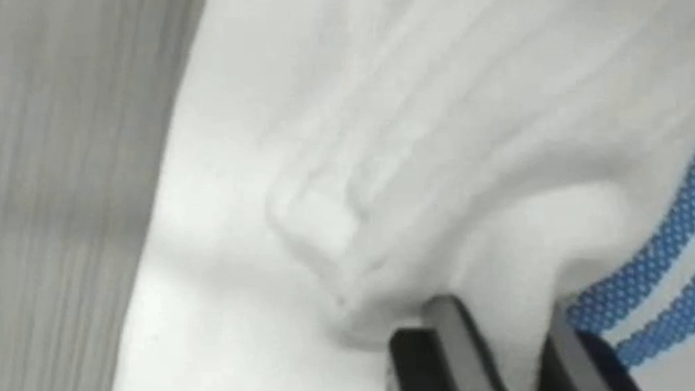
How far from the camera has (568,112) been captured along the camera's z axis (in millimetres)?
168

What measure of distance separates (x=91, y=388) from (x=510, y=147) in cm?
10.1

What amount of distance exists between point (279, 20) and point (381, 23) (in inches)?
0.66

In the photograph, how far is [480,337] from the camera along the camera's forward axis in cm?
15.7

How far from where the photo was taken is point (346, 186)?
0.169 m

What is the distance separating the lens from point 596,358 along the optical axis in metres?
0.150

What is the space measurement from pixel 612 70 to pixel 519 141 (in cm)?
2.0

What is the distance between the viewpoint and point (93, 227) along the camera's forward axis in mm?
192

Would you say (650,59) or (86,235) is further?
(86,235)

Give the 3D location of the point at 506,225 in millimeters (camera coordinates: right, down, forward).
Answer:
(27, 5, 171)

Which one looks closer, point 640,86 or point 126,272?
point 640,86

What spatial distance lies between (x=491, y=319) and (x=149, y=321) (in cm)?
6.1

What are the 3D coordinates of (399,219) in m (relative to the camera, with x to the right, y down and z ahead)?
(0.009, 0.004, 0.167)

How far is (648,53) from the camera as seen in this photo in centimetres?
16.9

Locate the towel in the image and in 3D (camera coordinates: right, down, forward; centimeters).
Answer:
(389, 110), at (0.7, -1.4, 16.7)

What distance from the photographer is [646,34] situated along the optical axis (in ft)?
0.551

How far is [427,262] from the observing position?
170 mm
